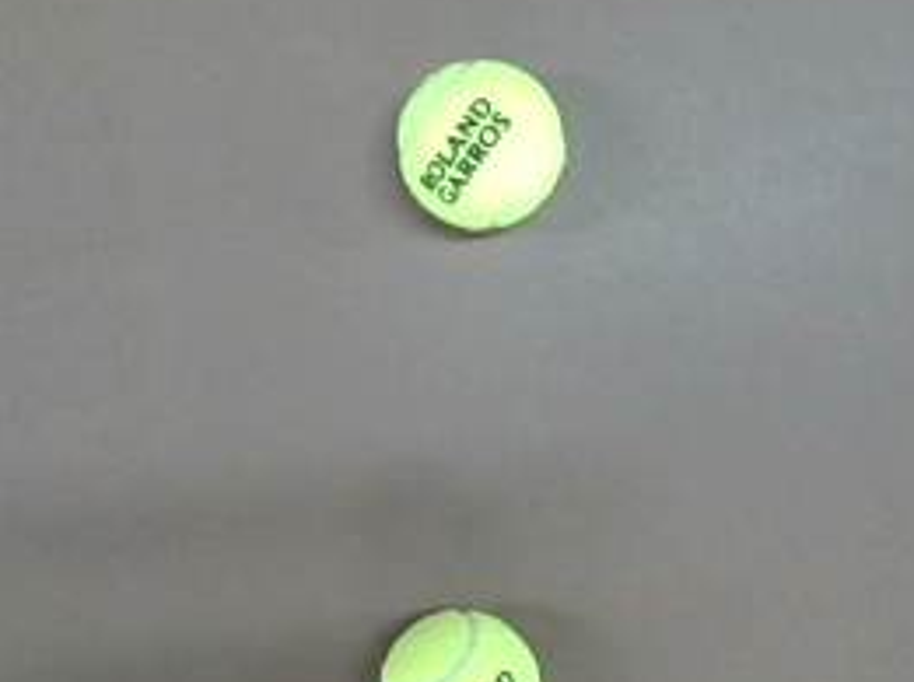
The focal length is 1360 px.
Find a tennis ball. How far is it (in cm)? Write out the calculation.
Pixel: (481, 124)
Opposite edges: (397, 145), (565, 145)
Span in pixels = 565 - 397 = 168 px
Real span: about 6.7 cm
Distance from the camera = focal length * real span / span in pixels = 1360 * 6.7 / 168 = 54.2 cm
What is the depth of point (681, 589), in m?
0.60
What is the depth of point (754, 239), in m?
0.59
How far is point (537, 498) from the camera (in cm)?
59.5
